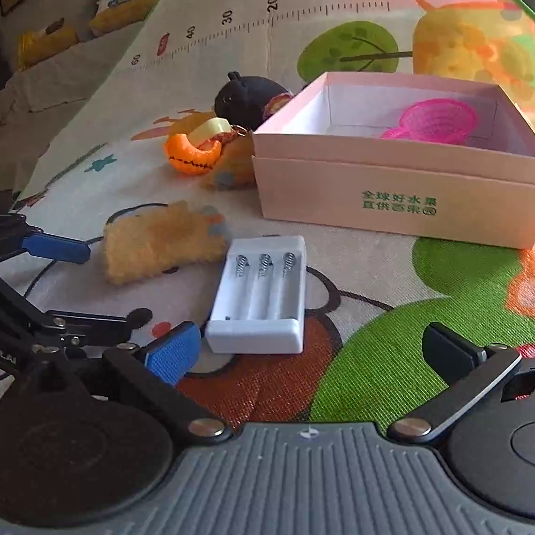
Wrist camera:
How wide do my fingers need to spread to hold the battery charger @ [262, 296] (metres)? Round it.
Roughly 0.05m
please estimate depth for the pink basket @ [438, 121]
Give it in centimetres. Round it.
Roughly 33cm
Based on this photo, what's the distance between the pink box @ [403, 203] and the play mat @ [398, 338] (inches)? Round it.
Roughly 3in
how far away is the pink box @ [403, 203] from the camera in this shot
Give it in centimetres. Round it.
Roughly 22cm
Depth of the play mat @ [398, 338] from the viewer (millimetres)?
Roughly 172mm
